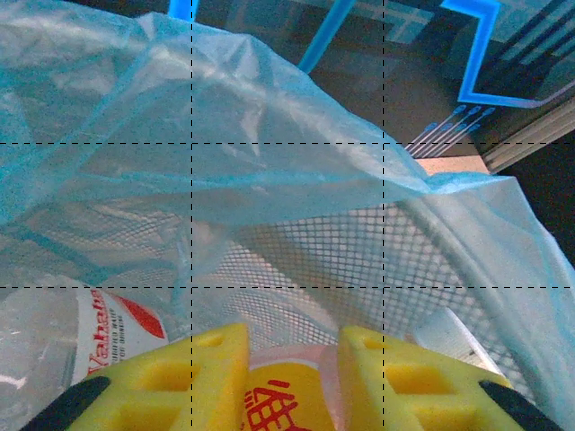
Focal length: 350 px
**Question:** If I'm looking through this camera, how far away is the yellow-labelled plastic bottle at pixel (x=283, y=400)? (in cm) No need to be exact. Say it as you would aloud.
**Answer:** Nine centimetres.

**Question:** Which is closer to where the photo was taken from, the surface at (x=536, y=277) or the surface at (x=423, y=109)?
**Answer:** The surface at (x=536, y=277).

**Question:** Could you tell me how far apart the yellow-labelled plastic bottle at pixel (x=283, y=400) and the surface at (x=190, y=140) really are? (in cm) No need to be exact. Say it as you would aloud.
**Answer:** Seven centimetres.

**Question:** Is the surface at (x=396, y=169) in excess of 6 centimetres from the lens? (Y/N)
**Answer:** Y.

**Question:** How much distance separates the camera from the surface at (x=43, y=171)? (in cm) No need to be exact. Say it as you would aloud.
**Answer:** Ten centimetres.

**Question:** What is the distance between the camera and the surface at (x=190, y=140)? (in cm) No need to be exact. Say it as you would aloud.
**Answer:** Ten centimetres.

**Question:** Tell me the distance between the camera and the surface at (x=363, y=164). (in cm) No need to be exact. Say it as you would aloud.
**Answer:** Ten centimetres.

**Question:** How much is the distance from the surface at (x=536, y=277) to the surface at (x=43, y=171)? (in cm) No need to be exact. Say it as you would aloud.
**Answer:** Fourteen centimetres.

